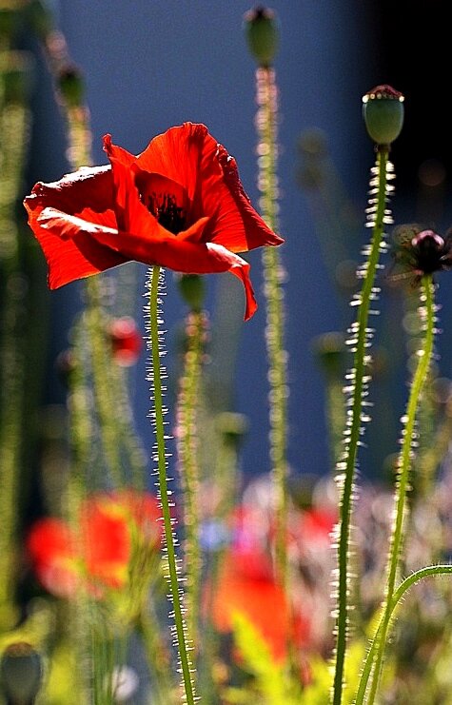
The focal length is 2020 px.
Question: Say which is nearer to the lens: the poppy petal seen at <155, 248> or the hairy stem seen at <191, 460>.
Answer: The poppy petal

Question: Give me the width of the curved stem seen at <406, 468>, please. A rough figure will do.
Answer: 3 mm

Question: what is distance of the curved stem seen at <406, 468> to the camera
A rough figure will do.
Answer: 558 mm

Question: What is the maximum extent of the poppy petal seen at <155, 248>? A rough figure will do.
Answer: 55 mm

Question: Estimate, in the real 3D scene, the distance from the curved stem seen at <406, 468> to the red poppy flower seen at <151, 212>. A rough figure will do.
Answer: 100 mm

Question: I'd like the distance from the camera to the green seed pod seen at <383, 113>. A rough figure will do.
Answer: 561 mm

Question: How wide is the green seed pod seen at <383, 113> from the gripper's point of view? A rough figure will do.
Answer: 11 mm

